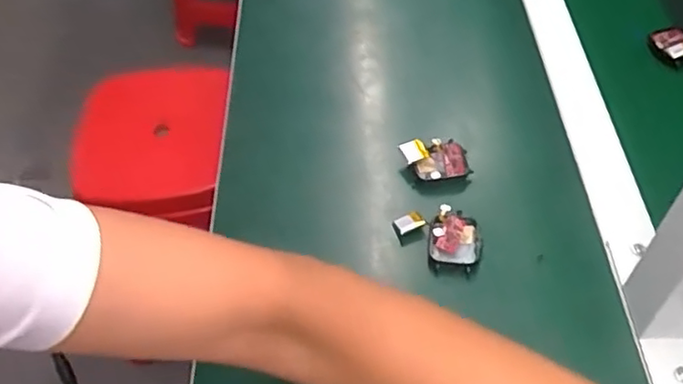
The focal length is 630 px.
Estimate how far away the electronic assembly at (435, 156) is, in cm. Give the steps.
Edge pixels: (405, 159), (466, 151)
Real size ≈ 5.0 cm
Size in the image = √((466 − 405)² + (159 − 151)²) = 62 px
Depth = focal length × real size ÷ size in the image = 630 × 5.0 ÷ 62 = 50.8 cm
